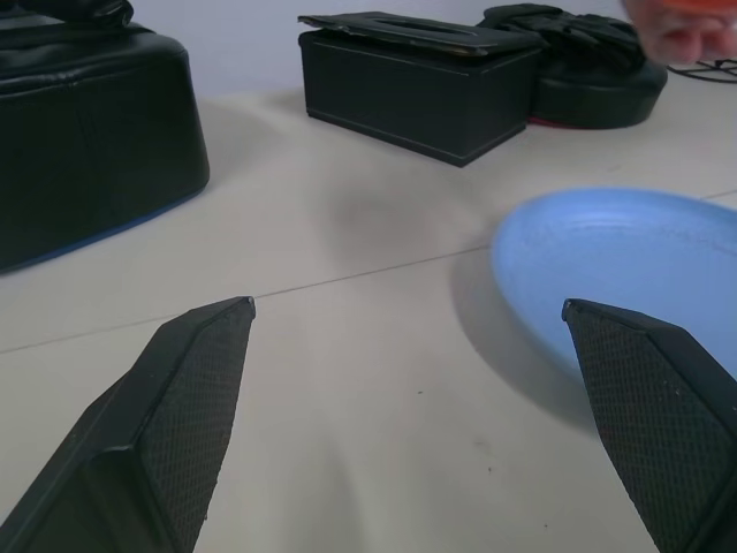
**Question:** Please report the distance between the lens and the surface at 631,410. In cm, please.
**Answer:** It's about 7.7 cm away.

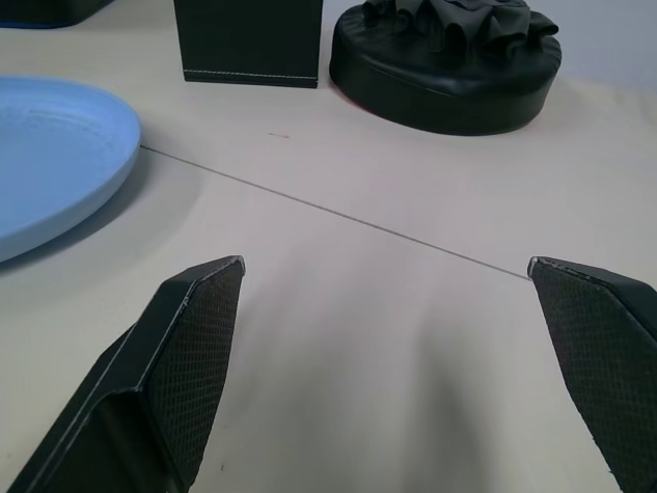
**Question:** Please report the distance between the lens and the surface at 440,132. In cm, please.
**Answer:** It's about 32.5 cm away.

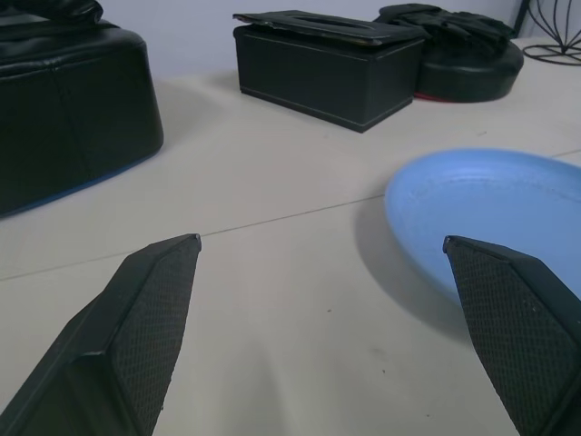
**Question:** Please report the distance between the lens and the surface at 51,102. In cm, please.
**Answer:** It's about 27.7 cm away.

